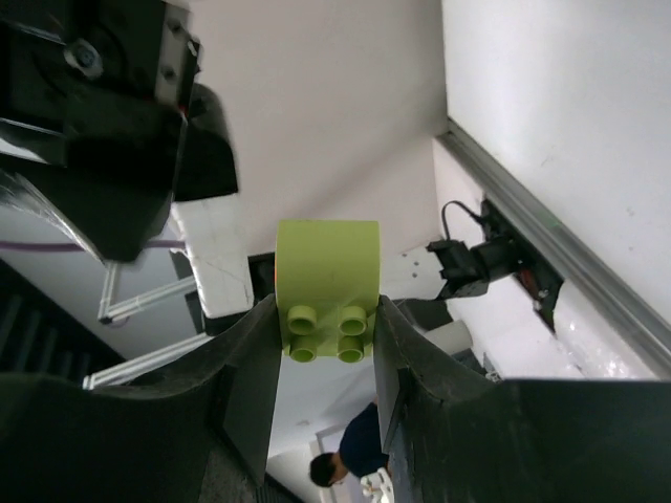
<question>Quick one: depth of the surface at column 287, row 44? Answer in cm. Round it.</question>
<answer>Somewhere near 63 centimeters.</answer>
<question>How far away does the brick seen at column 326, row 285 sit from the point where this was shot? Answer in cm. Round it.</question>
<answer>I'd estimate 12 centimeters.</answer>
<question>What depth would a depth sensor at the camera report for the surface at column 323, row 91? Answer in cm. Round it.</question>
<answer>That's 69 centimeters.</answer>
